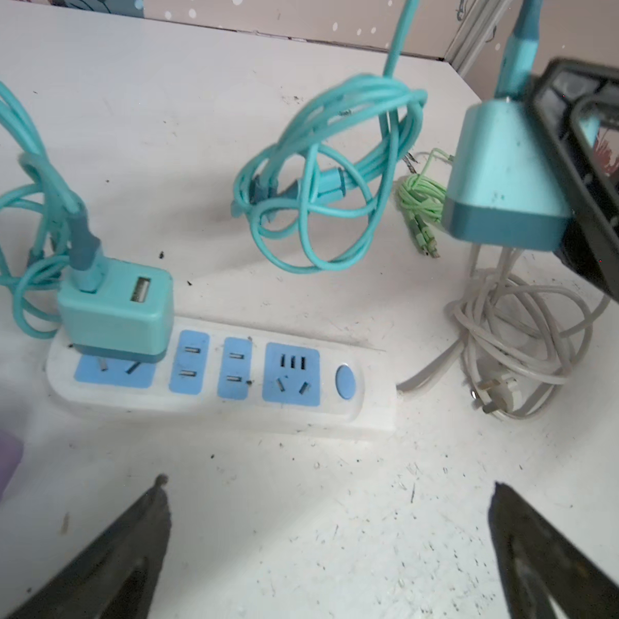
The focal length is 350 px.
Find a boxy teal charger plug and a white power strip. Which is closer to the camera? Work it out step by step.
Boxy teal charger plug: at (114, 295), depth ≈ 14.3 cm
White power strip: at (358, 418), depth ≈ 20.6 cm
Comparison: 14.3 < 20.6
Closer: boxy teal charger plug
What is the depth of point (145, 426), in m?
0.191
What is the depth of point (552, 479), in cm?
27.1
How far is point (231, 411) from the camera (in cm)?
18.4
